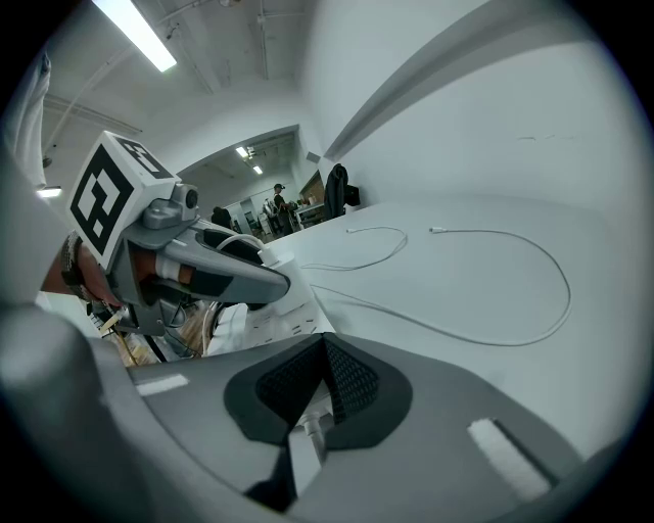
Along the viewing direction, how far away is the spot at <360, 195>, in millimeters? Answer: It's about 1931 millimeters away.
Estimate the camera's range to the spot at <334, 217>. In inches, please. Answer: The depth is 64.9 inches.
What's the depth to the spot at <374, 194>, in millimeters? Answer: I'd estimate 1593 millimeters.
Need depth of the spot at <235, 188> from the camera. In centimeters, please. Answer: Maybe 451.9 centimeters.
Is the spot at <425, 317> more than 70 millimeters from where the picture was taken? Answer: yes
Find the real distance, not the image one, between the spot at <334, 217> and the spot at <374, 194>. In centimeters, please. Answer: Just about 51.5 centimeters.
